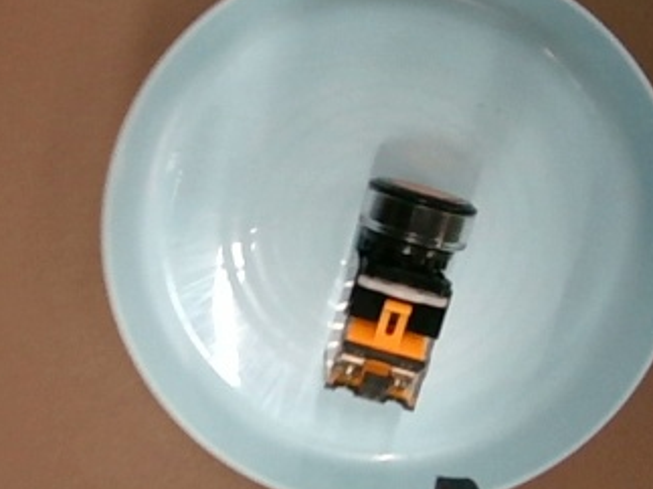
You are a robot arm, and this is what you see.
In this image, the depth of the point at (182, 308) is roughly 27.2 cm.
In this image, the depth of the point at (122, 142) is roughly 24.4 cm.
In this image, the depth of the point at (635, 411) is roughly 28.6 cm.
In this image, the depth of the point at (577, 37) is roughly 24.6 cm.
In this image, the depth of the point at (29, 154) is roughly 26.6 cm.
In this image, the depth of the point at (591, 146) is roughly 26.0 cm.
